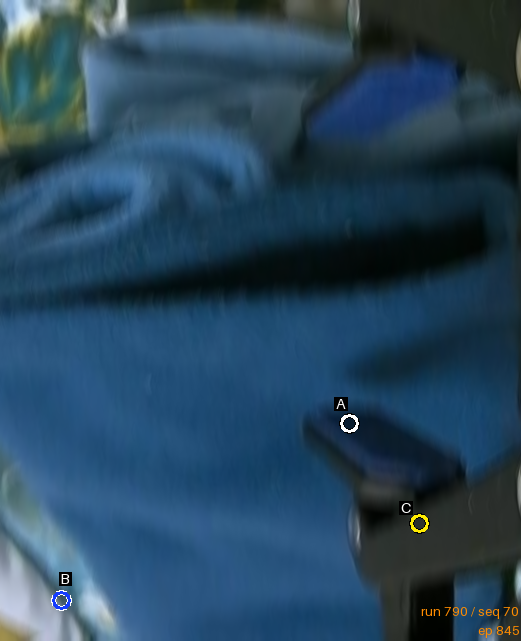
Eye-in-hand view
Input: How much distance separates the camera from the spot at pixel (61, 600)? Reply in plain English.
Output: Relative to the camera, the spot at pixel (61, 600) sits at a depth of 773 millimeters.
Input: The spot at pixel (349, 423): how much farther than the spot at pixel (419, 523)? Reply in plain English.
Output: The additional distance from the camera to the spot at pixel (349, 423), beyond the spot at pixel (419, 523), is 37 millimeters.
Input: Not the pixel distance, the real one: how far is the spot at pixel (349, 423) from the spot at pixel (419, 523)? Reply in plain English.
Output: The segment joining the spot at pixel (349, 423) and the spot at pixel (419, 523) has a length of 38 millimeters.
